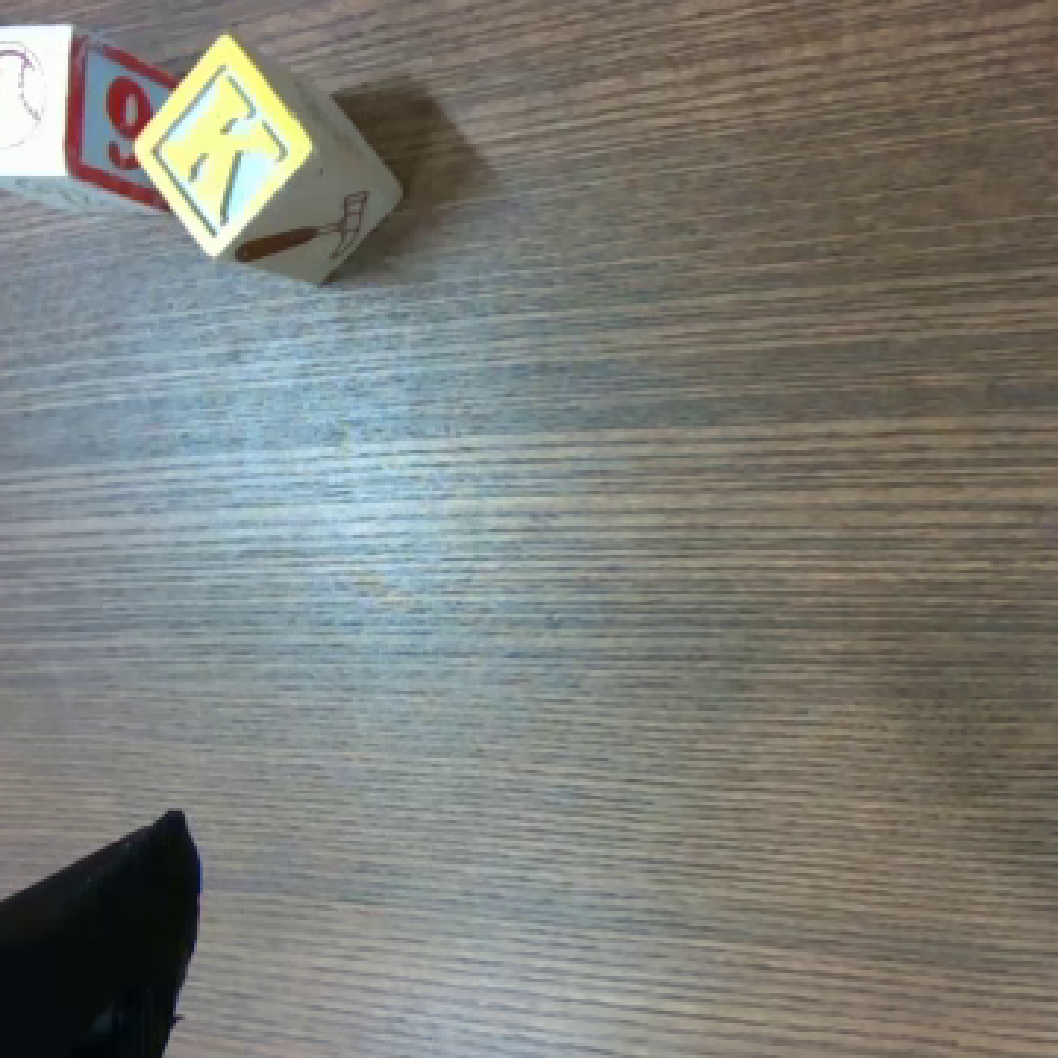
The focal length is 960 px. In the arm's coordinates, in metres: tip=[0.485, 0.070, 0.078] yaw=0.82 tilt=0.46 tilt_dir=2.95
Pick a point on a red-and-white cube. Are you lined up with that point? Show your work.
Red-and-white cube: pixel (57, 98)
Going straight down, the gripper lands at: (778, 695)
Offset right in the image ≈ -0.138 m
Offset up in the image ≈ 0.114 m
Image right, in the arm's axes = (cos(yaw), sin(yaw)) = (cos(0.82), sin(0.82)) = (0.682, 0.731)
Image up, in the arm's axes = (-sin(yaw), cos(yaw)) = (-0.731, 0.682)
Move = offset right × image right + offset up × image up = -0.138 × (0.682, 0.731) + 0.114 × (-0.731, 0.682) = (-0.177, -0.023) m
Target = tip + move = (0.485, 0.070) + (-0.177, -0.023) = (0.308, 0.047) m
Length of the move = √((-0.177)² + (-0.023)²) = 0.178 m
Lined up (within 0.02 m)? 0.178 ≥ 0.02, so no
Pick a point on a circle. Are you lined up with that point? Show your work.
Circle: pixel (4, 74)
Going straight down, the gripper lands at: (778, 695)
Offset right in the image ≈ -0.152 m
Offset up in the image ≈ 0.120 m
Image right, in the arm's axes = (cos(yaw), sin(yaw)) = (cos(0.82), sin(0.82)) = (0.682, 0.731)
Image up, in the arm's axes = (-sin(yaw), cos(yaw)) = (-0.731, 0.682)
Move = offset right × image right + offset up × image up = -0.152 × (0.682, 0.731) + 0.120 × (-0.731, 0.682) = (-0.191, -0.029) m
Target = tip + move = (0.485, 0.070) + (-0.191, -0.029) = (0.294, 0.041) m
Length of the move = √((-0.191)² + (-0.029)²) = 0.193 m
Lined up (within 0.02 m)? 0.193 ≥ 0.02, so no
